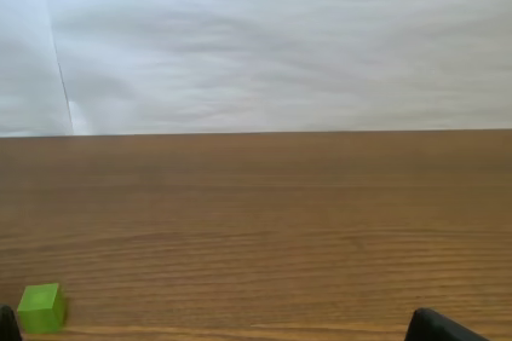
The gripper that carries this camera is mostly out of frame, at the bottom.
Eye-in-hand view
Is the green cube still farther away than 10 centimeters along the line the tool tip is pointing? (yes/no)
Yes
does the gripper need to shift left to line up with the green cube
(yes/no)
Yes
